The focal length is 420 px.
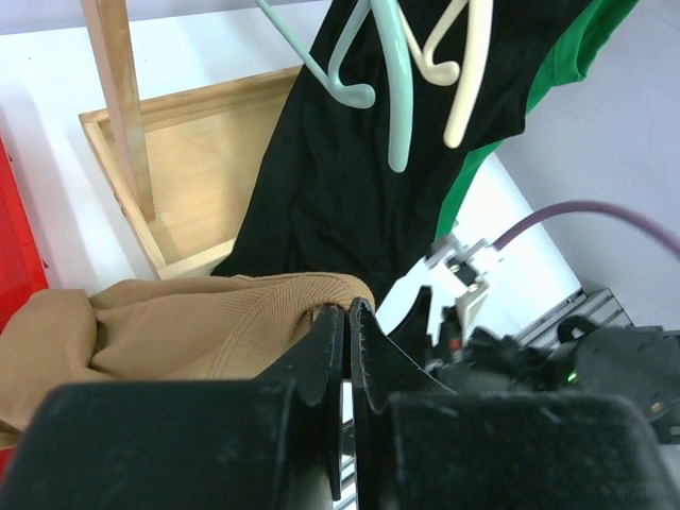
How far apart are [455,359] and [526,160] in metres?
0.629

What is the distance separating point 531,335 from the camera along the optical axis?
67.5 centimetres

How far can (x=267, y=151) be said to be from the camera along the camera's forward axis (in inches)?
20.57

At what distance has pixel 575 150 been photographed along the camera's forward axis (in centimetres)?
71.0

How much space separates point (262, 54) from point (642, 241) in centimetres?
70.6

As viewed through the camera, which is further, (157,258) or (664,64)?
(664,64)

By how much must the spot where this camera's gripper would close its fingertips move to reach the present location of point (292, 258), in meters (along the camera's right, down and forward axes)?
(-0.071, -0.015, 0.399)

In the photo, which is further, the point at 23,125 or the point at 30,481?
the point at 23,125

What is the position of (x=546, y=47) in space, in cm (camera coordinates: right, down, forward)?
(20.7, -21.5, 42.3)

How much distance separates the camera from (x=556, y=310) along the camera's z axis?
712 mm

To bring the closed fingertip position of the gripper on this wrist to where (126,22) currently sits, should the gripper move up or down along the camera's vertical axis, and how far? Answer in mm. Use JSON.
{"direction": "up", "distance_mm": 171}

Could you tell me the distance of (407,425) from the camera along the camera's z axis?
1.29 inches

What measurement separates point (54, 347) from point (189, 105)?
0.361 meters

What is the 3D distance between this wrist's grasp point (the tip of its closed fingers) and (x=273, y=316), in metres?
0.039

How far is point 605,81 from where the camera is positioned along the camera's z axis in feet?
2.070

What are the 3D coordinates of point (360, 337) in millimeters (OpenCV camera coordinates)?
(4, 21, 104)

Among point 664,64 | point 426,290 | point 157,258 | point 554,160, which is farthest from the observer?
point 554,160

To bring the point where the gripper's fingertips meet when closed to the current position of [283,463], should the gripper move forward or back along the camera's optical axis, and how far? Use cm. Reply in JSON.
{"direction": "back", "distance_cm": 11.3}

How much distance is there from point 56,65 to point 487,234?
2.297 ft

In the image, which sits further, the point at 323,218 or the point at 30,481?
the point at 323,218

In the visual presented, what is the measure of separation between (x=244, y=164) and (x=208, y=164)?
0.051 metres

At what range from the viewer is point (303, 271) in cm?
54.9

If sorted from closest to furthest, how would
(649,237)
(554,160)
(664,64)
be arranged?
(664,64) → (649,237) → (554,160)

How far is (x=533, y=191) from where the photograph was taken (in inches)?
30.99

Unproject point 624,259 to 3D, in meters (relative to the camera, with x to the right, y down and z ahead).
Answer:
(0.487, 0.007, 0.719)

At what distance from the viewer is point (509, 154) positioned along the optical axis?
0.800 metres

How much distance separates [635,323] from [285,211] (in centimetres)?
66.6
